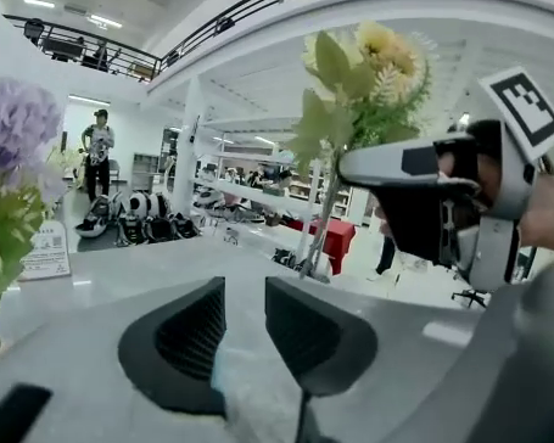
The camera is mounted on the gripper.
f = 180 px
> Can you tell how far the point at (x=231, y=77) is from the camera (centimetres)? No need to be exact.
247 cm.
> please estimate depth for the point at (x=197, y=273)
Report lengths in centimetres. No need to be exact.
43 cm.
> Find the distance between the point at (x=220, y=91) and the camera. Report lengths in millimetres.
2973 mm.
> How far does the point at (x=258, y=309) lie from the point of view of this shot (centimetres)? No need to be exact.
37 cm.
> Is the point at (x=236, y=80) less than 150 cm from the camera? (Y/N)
N.
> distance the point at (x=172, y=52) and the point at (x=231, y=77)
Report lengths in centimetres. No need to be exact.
233 cm.
